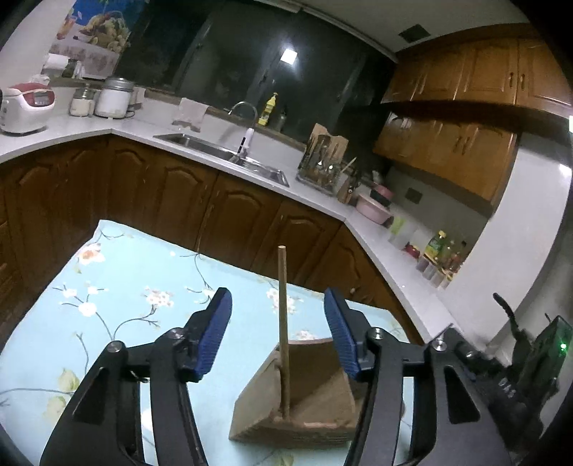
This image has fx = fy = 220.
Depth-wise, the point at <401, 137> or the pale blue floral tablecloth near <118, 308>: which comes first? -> The pale blue floral tablecloth near <118, 308>, by the look of it.
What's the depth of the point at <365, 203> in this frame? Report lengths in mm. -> The camera is 1506 mm from the point at <365, 203>.
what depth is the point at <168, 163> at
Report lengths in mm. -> The point at <168, 163> sits about 1002 mm away.
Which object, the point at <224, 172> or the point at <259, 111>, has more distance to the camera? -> The point at <259, 111> is more distant.
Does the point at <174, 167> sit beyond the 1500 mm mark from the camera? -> no
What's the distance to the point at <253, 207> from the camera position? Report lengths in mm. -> 1141 mm or so.
